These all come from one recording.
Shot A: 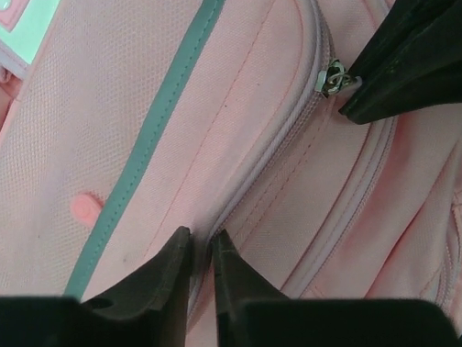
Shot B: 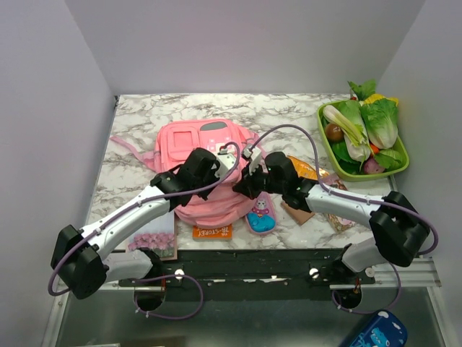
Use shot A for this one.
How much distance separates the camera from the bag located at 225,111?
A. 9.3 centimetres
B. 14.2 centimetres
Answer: B. 14.2 centimetres
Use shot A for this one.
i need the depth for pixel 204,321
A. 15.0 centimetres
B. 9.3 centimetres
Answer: A. 15.0 centimetres
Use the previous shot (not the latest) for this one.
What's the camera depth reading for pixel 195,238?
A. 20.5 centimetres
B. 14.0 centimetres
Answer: B. 14.0 centimetres
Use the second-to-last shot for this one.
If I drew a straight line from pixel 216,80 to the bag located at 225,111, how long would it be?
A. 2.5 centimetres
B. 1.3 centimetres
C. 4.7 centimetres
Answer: B. 1.3 centimetres
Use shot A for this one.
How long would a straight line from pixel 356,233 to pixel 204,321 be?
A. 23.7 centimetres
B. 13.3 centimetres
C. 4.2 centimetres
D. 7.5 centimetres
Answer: D. 7.5 centimetres
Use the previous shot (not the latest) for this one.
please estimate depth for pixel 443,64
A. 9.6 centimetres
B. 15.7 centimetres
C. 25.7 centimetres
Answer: A. 9.6 centimetres
